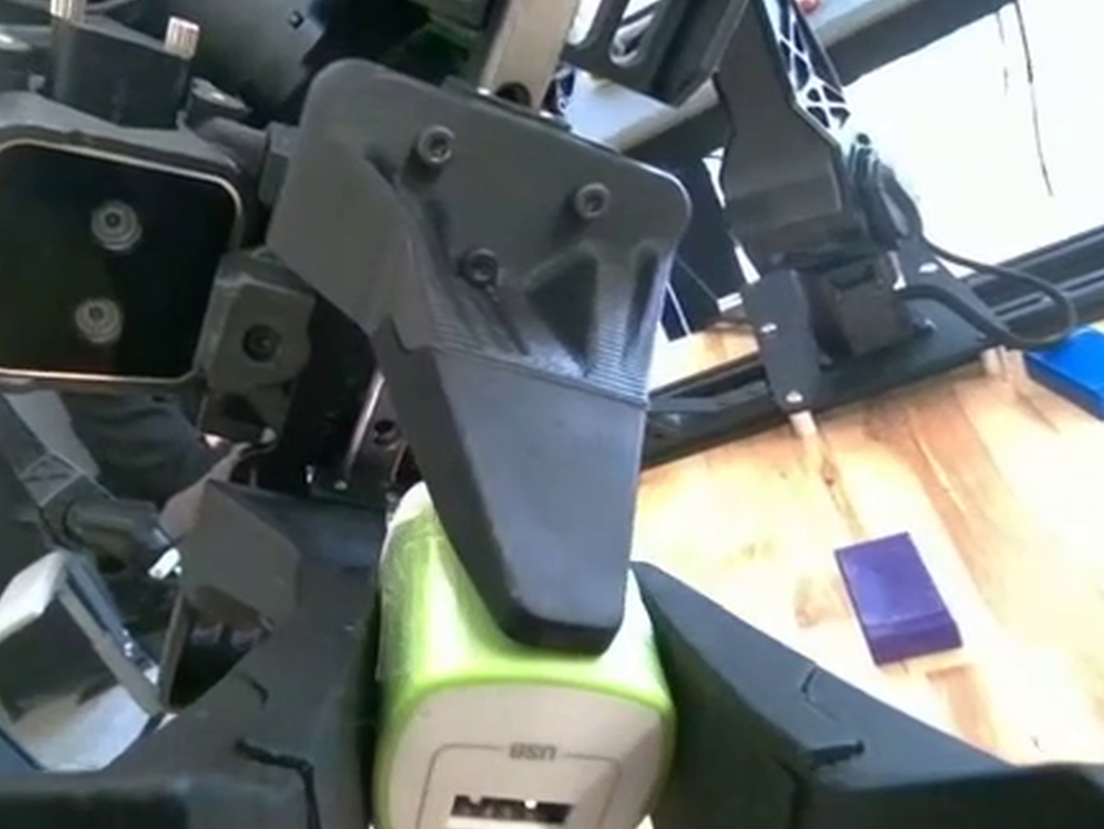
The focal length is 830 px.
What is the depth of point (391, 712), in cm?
8.2
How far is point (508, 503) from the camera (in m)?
0.09
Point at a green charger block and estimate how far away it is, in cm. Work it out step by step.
Pixel: (526, 743)
Edges: (377, 673), (665, 683)
Apparent size = √((665 − 377)² + (683 − 673)²) = 288 px
Real size ≈ 2.9 cm
Distance from the camera = focal length × real size / apparent size = 830 × 2.9 / 288 = 8.4 cm
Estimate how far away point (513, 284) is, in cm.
10.6
